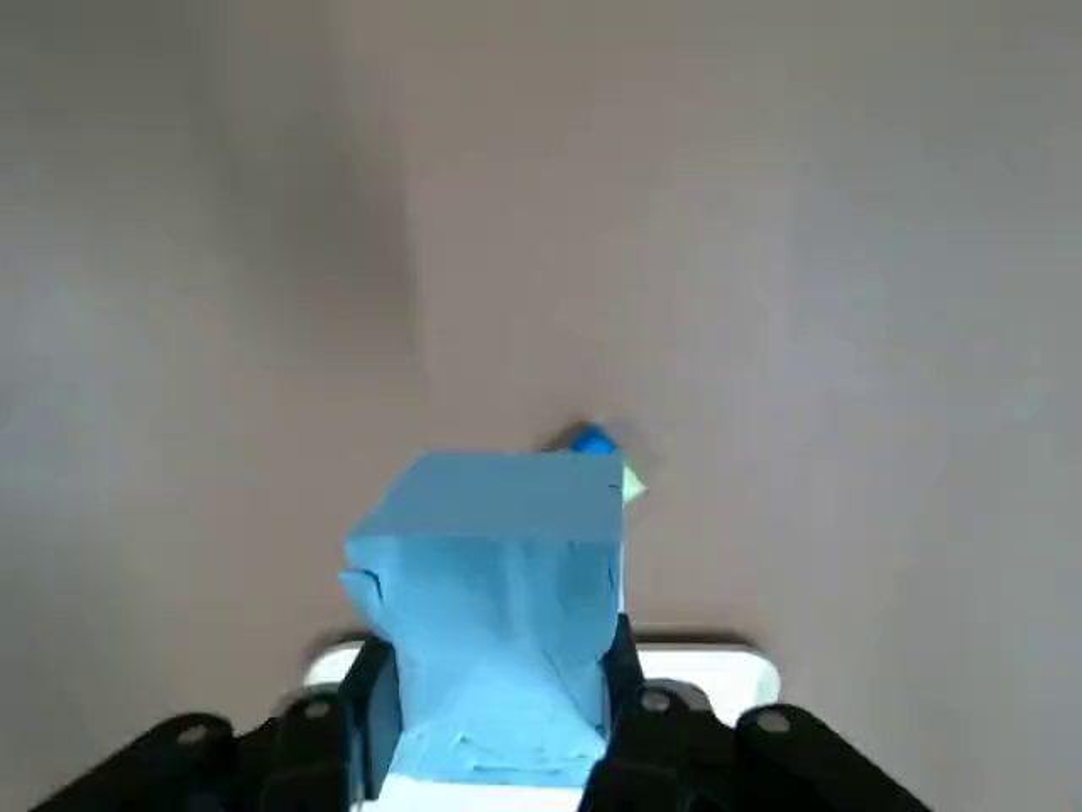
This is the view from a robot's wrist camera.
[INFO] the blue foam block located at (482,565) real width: 5 centimeters
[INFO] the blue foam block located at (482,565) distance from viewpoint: 13 centimeters
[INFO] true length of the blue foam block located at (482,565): 7 centimeters
